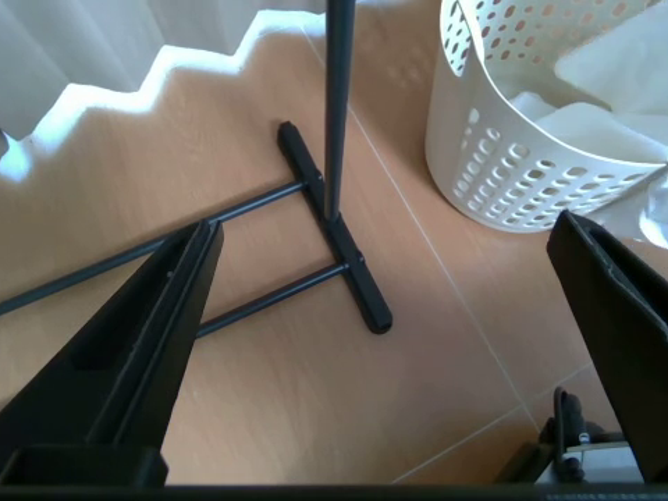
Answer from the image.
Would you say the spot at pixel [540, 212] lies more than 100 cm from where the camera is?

no

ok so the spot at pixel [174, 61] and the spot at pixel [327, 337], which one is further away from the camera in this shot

the spot at pixel [174, 61]

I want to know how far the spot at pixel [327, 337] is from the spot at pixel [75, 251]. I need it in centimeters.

43.9 cm

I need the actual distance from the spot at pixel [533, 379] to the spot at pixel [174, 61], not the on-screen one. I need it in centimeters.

85.9 cm

